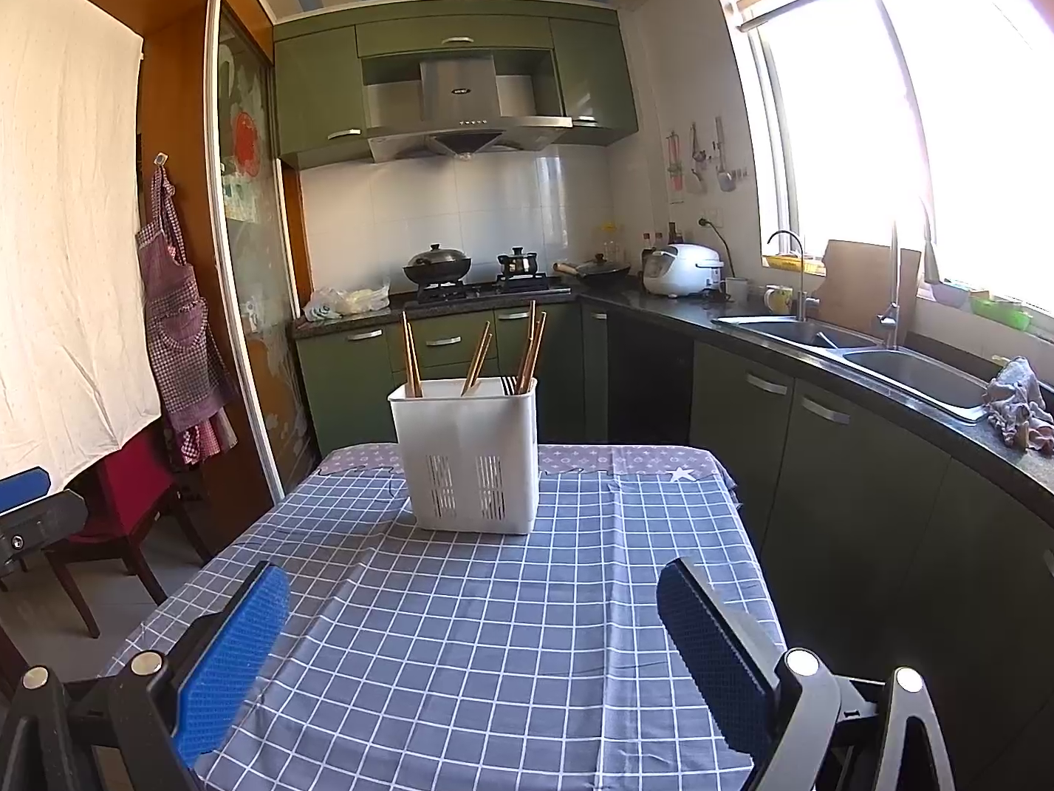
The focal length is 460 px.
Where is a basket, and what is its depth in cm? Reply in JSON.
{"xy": [469, 450], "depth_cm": 44.8}
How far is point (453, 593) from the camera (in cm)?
40.7
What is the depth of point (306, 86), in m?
1.52
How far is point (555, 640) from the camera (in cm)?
33.8
